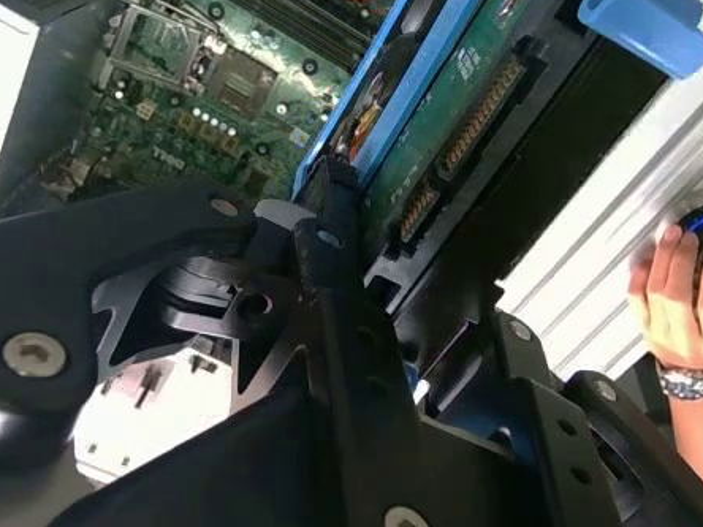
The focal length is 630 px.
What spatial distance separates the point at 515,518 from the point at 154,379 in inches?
23.66

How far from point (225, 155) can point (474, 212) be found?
0.398 m

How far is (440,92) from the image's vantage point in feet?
0.438

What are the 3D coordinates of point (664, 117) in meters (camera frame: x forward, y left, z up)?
(0.485, -0.243, 0.113)

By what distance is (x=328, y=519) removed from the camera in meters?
0.065

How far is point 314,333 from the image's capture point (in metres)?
0.091

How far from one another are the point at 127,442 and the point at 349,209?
0.654m

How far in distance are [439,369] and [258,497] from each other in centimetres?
7.1

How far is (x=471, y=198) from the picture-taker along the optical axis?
0.122m

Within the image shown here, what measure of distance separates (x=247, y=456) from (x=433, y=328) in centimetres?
7.0

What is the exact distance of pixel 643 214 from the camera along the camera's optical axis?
20.87 inches

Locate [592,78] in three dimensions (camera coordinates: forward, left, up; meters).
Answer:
(0.109, -0.042, 0.032)

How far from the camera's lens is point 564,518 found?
0.075 m

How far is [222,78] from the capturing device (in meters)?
0.460

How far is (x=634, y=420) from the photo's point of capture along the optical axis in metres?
0.113

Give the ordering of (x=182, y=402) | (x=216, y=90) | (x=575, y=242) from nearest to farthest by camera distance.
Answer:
1. (x=216, y=90)
2. (x=575, y=242)
3. (x=182, y=402)

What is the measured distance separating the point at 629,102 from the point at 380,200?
2.10 inches

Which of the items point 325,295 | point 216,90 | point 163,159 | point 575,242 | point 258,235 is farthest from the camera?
point 575,242

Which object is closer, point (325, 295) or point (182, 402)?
point (325, 295)

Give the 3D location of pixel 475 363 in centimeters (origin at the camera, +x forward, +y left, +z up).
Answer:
(12.4, -2.5, -2.0)

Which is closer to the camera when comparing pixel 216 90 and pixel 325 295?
pixel 325 295

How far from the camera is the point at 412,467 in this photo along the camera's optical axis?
72mm

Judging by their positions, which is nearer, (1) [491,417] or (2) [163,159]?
(1) [491,417]
